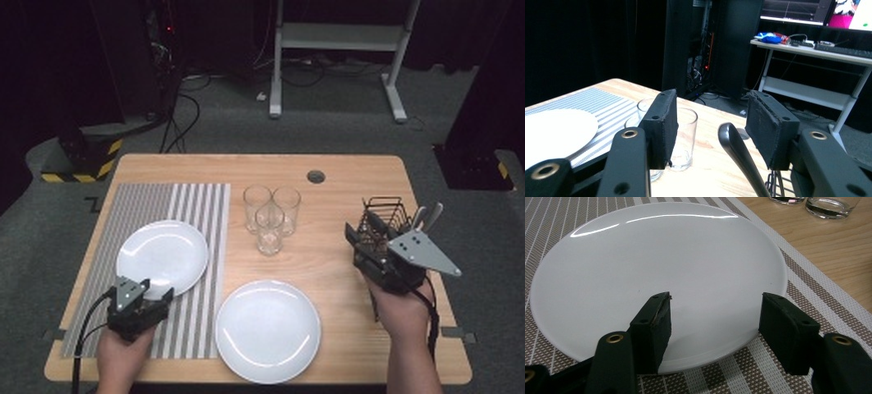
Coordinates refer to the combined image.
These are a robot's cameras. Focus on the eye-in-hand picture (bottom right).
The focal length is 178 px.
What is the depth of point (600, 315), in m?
0.13
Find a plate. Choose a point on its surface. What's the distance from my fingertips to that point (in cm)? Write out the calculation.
Where the fingertips would meet: pixel (713, 308), depth ≈ 11.4 cm
Plate: pixel (657, 275), depth ≈ 15.6 cm
Ahead = object depth - fingertip depth = 15.6 - 11.4 = 4.2 cm
Right of the fingertips ≈ -4.6 cm
Down from the fingertips ≈ -2.6 cm
Total distance = sqrt(ahead^2 + right^2 + down^2) = sqrt(4.2^2 + (-4.6)^2 + (-2.6)^2) = 6.7 cm
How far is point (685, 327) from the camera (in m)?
0.12
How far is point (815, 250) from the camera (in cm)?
19.0
